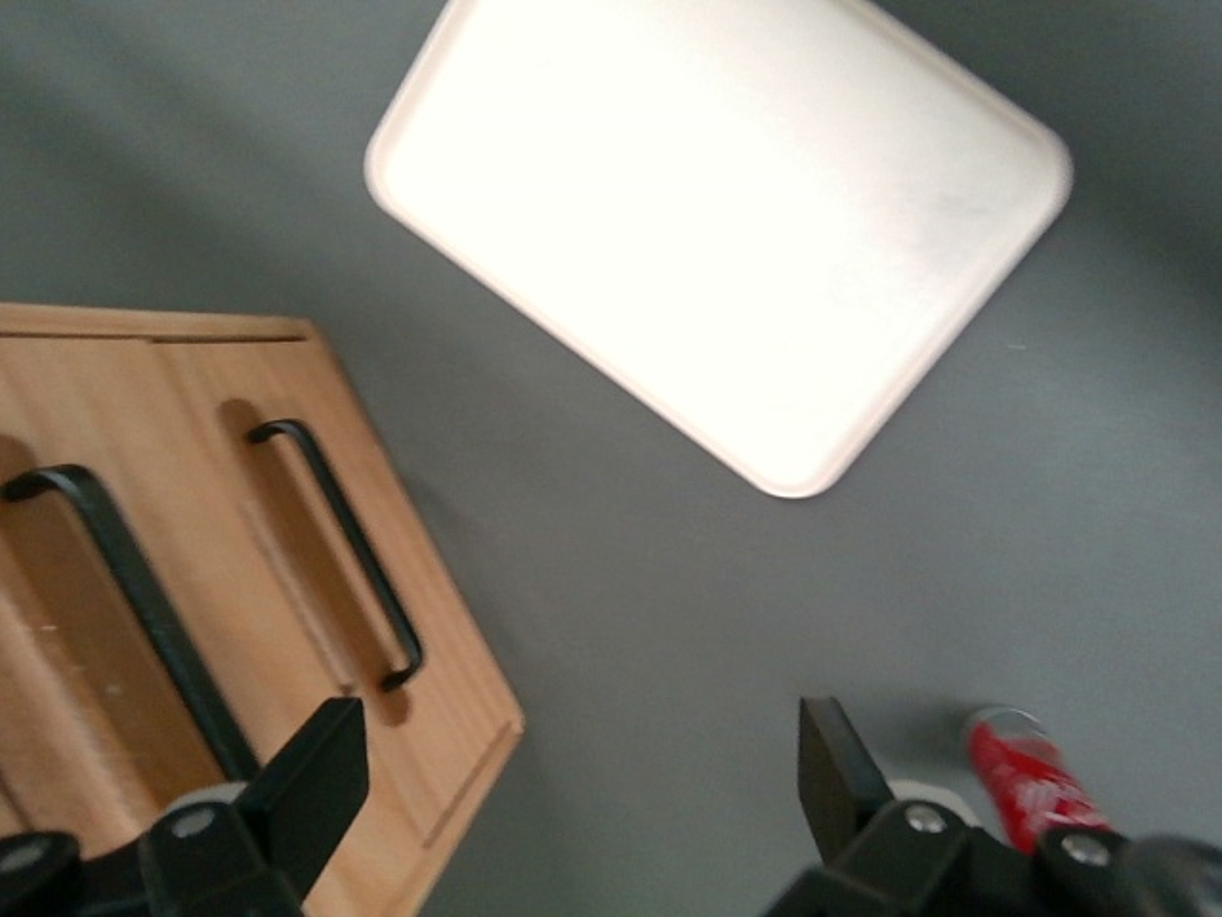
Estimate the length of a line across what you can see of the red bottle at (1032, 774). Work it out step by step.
Actual size ≈ 4.7 cm
Endpoints: (992, 795), (1060, 761)
Size in the image = sqrt((1060 - 992)^2 + (795 - 761)^2) = 76 px
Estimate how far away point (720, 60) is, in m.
0.456
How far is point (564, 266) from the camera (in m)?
0.497
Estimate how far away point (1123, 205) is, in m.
0.431
